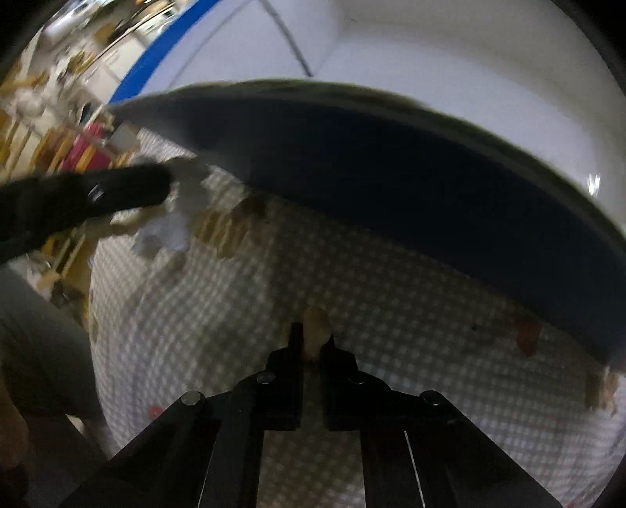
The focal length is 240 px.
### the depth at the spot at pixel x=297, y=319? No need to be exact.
About 0.11 m

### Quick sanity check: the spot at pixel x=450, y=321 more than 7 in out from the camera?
No

